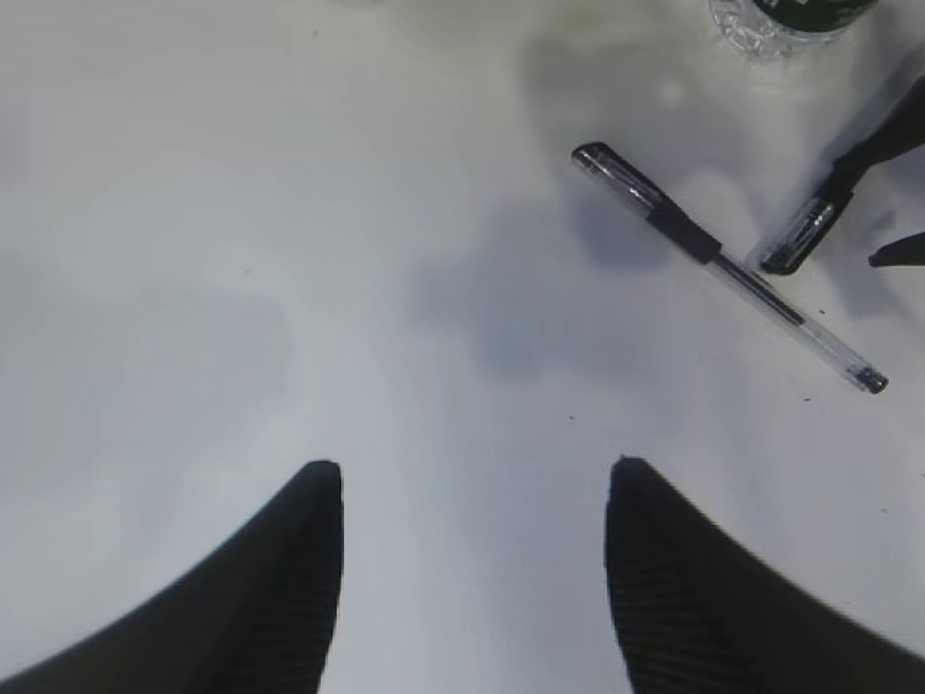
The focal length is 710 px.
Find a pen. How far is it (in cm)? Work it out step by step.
Location: (596, 158)
Opposite edges: (581, 146), (880, 392)
Span in pixels = √((880 − 581)² + (392 − 146)²) = 387 px
Real span ≈ 15.2 cm
Distance = focal length × real span ÷ span in pixels = 710 × 15.2 ÷ 387 = 27.9 cm
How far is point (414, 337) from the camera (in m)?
0.269
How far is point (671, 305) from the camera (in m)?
0.281
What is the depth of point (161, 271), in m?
0.264
